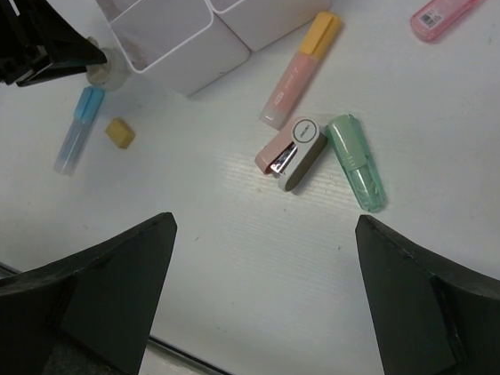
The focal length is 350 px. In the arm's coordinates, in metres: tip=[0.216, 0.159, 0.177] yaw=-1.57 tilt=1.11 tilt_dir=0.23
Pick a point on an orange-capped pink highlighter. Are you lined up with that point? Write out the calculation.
Orange-capped pink highlighter: pixel (301, 68)
Spot straight below the gripper: (353, 232)
Offset right in the picture ≈ -0.038 m
Offset up in the picture ≈ 0.148 m
Picture right, in the arm's axes = (cos(yaw), sin(yaw)) = (cos(-1.57), sin(-1.57)) = (0.001, -1.000)
Picture up, in the arm's axes = (-sin(yaw), cos(yaw)) = (1.000, 0.001)
Move = offset right × picture right + offset up × picture up = -0.038 × (0.001, -1.000) + 0.148 × (1.000, 0.001) = (0.148, 0.038) m
New position = tip + move = (0.216, 0.159) + (0.148, 0.038) = (0.364, 0.197) m
Distance to move = √(0.148² + 0.038²) = 0.153 m
Lined up (within 0.02 m)? 0.153 ≥ 0.02, so no
